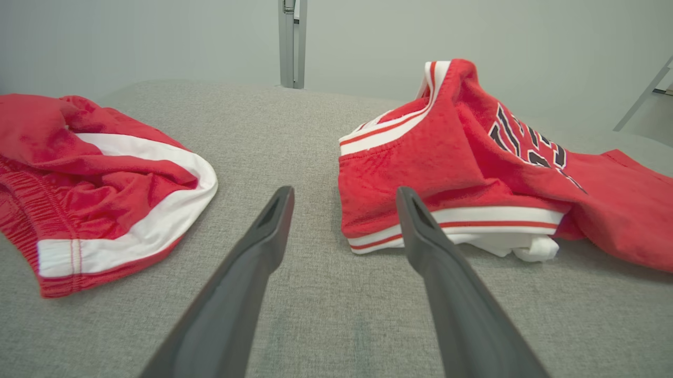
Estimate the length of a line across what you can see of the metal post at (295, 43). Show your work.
Actual size ≈ 6.2 cm
Edge pixels: (279, 43), (305, 44)
Size in pixels = √((305 - 279)² + (44 - 43)²) = 26 px
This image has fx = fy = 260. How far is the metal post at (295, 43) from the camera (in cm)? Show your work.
Depth = focal length × actual size / size in pixels = 260 × 6.2 / 26 = 62.0 cm
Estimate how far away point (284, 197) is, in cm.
9.3
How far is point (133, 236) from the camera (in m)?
0.151
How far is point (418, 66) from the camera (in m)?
0.633
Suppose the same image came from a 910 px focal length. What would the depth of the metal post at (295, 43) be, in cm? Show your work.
Depth = focal length × actual size / size in pixels = 910 × 6.2 / 26 = 217.0 cm
